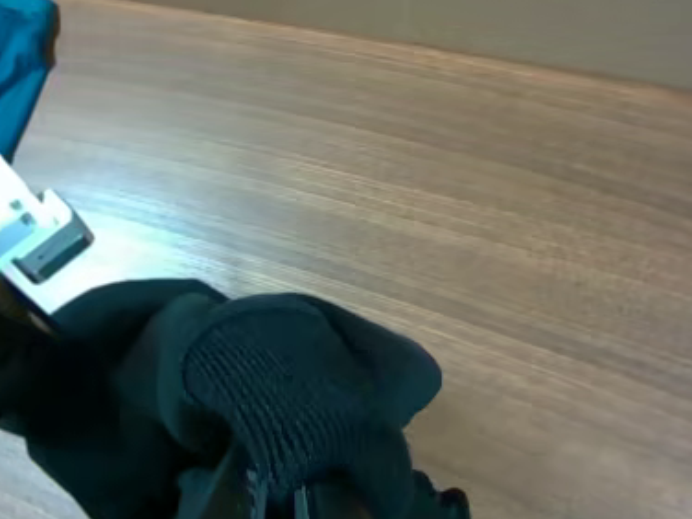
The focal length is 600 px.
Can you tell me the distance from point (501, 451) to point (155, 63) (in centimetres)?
45.8

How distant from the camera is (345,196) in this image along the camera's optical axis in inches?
19.11

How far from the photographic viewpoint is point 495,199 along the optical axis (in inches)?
18.48

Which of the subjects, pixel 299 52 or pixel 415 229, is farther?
pixel 299 52

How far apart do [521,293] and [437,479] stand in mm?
142

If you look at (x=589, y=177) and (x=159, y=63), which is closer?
(x=589, y=177)

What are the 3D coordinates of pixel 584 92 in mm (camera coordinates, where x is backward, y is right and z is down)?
(-495, 191, -135)

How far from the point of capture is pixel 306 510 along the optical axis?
0.066 m

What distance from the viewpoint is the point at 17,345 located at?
0.942ft

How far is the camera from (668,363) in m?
0.412

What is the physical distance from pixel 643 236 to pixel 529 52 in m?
0.173

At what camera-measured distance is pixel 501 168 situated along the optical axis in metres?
0.478

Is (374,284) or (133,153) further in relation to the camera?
(133,153)

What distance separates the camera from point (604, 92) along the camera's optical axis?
0.492 meters

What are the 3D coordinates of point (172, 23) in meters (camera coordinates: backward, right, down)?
(-0.583, -0.177, -0.241)

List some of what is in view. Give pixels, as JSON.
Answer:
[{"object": "black garment", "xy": [297, 385]}]

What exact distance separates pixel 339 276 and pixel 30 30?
0.421m

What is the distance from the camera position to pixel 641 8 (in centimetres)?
42.2
